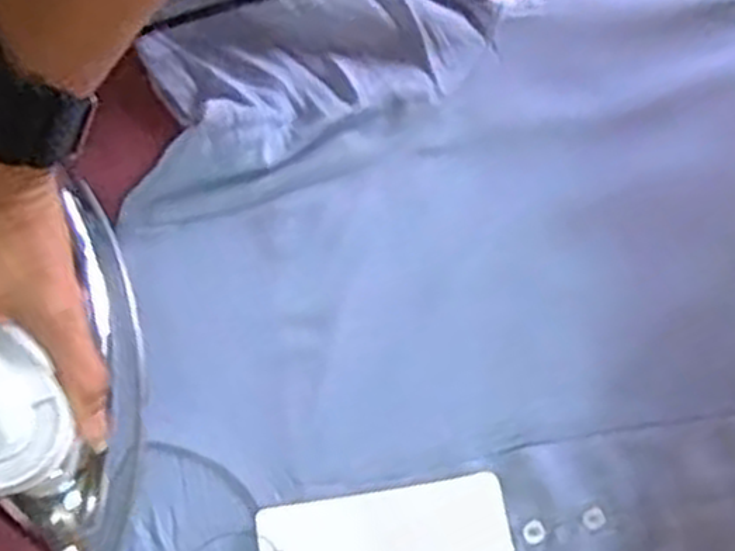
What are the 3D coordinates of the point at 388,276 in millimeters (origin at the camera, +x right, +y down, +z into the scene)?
(11, 1, 550)

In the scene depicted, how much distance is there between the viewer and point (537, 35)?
0.592 m

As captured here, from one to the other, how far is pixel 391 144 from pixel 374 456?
0.172 metres

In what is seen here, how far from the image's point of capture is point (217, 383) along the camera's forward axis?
0.531 metres

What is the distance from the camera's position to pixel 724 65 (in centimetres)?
58.7

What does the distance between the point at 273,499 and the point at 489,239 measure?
17.8 centimetres

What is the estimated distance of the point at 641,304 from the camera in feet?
1.785

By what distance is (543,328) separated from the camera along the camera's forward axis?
1.772 feet

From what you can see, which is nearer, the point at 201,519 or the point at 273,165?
the point at 201,519

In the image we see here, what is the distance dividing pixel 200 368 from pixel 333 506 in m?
0.100

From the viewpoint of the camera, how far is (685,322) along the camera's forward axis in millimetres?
540

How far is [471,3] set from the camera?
23.45 inches

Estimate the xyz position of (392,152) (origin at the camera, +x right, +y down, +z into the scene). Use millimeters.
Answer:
(13, -67, 571)

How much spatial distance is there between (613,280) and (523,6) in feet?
0.539

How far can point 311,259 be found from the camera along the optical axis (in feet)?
1.815

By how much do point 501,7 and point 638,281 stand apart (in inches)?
6.80

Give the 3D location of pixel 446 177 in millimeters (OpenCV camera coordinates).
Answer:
(42, -53, 569)

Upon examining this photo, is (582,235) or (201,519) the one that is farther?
(582,235)

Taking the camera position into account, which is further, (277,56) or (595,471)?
(277,56)

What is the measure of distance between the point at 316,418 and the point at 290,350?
0.126ft

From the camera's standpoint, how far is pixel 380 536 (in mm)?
498
